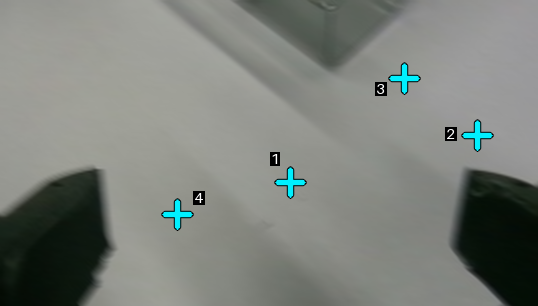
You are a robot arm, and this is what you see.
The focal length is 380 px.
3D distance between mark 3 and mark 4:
11.8 centimeters
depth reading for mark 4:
16.2 centimeters
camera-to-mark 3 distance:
17.8 centimeters
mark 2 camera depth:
16.4 centimeters
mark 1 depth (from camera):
16.3 centimeters
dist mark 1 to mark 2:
8.0 centimeters
